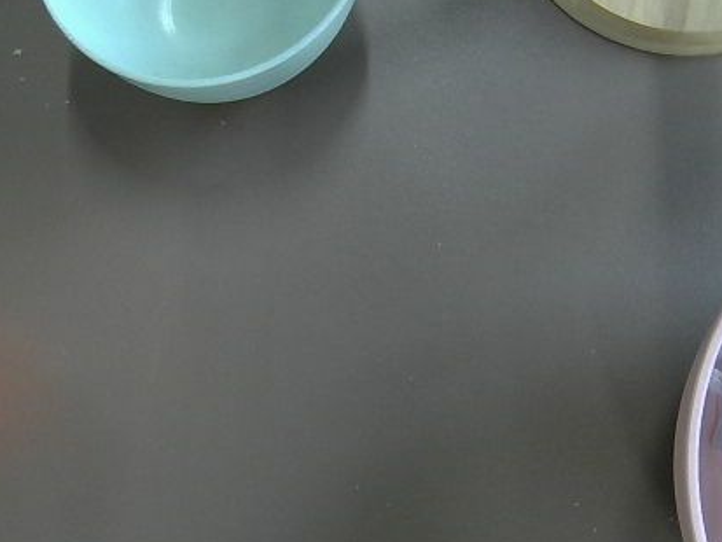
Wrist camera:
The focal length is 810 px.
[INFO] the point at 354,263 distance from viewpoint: 13.6 inches
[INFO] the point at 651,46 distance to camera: 13.9 inches
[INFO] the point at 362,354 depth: 13.3 inches
